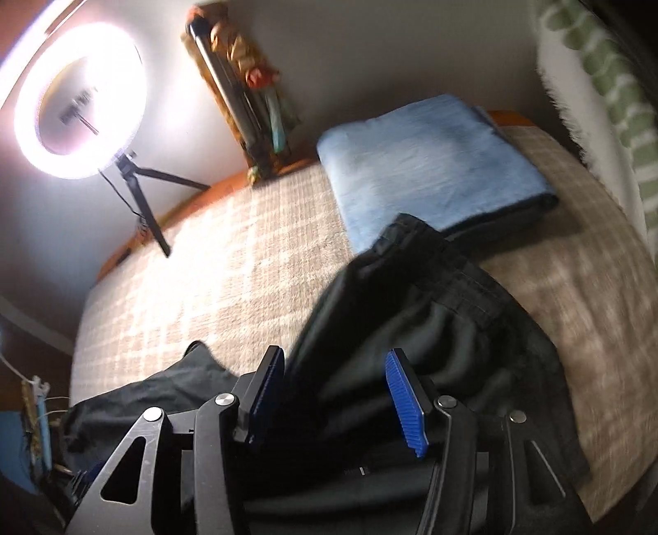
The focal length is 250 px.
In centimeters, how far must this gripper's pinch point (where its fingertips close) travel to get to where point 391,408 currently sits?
6.6

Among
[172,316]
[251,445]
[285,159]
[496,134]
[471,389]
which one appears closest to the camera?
[251,445]

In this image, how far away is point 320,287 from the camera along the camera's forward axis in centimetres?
26.0

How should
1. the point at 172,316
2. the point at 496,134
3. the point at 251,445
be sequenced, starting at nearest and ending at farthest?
1. the point at 251,445
2. the point at 496,134
3. the point at 172,316

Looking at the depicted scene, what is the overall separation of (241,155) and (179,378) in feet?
1.284

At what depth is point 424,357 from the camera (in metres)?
0.157

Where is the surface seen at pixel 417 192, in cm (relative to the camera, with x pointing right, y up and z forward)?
(9.1, 9.3, 24.6)

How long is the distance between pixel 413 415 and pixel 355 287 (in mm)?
116

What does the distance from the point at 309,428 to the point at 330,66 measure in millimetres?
481

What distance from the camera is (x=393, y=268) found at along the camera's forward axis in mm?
190

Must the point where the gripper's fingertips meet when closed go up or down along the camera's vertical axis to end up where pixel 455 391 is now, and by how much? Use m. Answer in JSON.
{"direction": "down", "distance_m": 0.037}

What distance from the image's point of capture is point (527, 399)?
0.122 metres

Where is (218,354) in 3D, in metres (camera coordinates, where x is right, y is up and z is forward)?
(-0.123, -0.080, 0.252)

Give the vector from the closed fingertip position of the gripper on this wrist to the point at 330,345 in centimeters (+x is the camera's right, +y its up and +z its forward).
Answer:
(-0.1, -0.7, 3.9)

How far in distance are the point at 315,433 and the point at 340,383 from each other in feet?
0.138

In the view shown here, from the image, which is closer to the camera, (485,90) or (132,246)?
(485,90)

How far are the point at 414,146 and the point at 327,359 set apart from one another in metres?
0.279

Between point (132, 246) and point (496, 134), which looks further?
point (132, 246)

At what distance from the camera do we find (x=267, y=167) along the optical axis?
375 millimetres

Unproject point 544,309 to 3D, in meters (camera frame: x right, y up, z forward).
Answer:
(0.207, -0.027, 0.180)

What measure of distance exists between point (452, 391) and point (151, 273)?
18.05 inches

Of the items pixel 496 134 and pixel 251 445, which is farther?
pixel 496 134

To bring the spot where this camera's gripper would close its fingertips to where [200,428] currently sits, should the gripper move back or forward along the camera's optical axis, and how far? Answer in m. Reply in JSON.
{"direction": "back", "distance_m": 0.074}

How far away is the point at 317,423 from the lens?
0.157 metres

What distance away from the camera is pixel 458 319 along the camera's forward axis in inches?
6.72

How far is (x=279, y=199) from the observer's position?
34.9 cm

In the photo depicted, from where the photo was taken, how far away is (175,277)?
1.096ft
